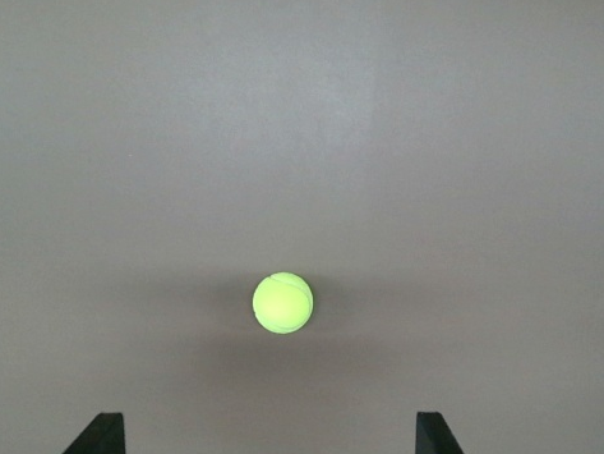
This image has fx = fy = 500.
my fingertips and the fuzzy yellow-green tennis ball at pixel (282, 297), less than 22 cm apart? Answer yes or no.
no
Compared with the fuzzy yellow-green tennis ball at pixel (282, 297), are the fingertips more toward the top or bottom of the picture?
bottom
